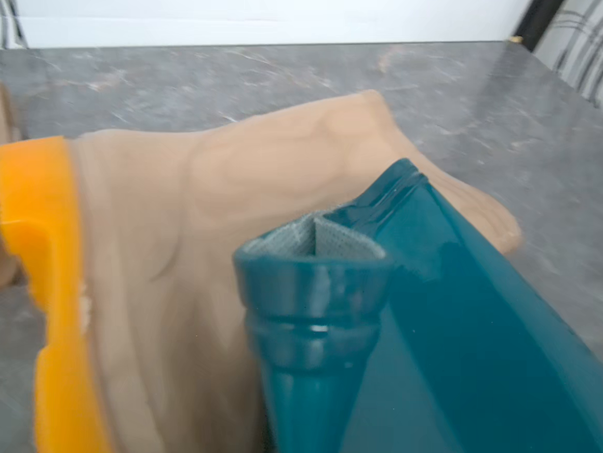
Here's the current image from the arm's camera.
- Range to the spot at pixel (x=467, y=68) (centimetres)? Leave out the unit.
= 40.9
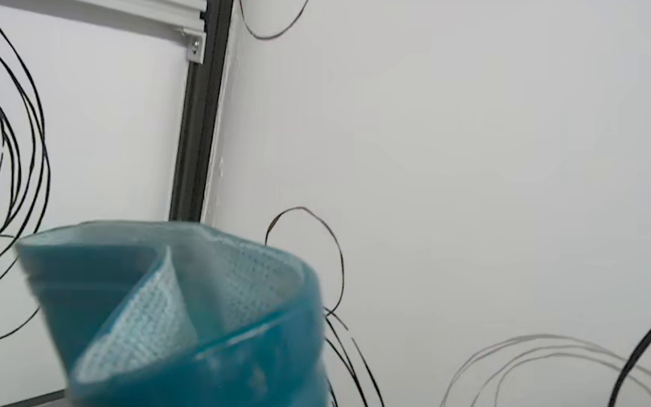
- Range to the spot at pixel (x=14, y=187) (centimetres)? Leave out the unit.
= 53.8
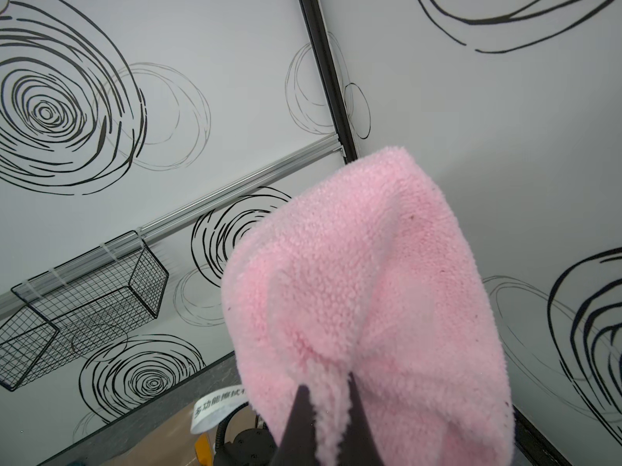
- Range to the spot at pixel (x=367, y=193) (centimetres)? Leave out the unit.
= 10.1
